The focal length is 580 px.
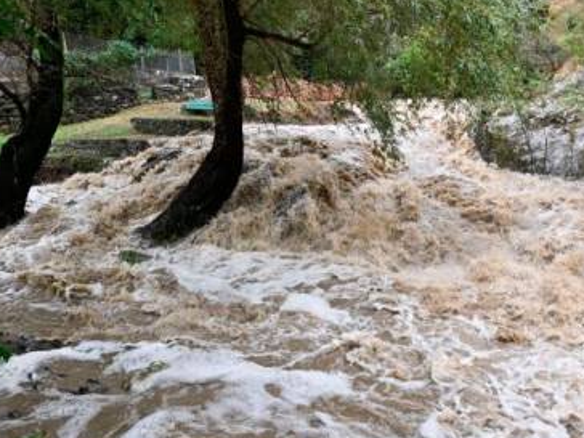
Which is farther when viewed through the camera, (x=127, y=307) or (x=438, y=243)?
(x=438, y=243)

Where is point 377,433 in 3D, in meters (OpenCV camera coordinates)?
(0.67, 1.67, 4.43)

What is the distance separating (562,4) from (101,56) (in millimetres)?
22976

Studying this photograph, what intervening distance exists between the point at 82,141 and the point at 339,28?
362 inches

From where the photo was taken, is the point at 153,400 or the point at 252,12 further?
the point at 252,12

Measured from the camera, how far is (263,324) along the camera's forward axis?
6.56m

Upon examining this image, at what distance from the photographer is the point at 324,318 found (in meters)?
6.69

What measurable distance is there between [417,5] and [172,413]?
211 inches

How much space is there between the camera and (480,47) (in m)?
7.59

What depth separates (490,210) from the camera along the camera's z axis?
10.3 metres

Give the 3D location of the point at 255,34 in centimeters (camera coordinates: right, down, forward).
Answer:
(-49, -268, 873)

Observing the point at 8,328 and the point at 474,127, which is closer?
the point at 8,328

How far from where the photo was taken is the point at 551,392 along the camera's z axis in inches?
193

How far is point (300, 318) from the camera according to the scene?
6718mm

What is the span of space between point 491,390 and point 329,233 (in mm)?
5107

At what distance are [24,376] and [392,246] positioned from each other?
5687 mm

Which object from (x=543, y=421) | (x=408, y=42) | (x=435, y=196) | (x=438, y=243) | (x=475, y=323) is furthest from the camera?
(x=435, y=196)

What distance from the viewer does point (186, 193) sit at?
10.1 meters

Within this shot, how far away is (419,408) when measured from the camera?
187 inches

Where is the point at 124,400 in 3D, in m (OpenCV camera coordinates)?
(-1.35, 1.50, 4.96)

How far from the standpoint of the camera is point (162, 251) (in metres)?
9.59

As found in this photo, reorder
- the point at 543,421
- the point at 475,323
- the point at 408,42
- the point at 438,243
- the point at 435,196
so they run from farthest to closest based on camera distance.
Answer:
the point at 435,196 → the point at 438,243 → the point at 408,42 → the point at 475,323 → the point at 543,421

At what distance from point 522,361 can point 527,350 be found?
0.91ft
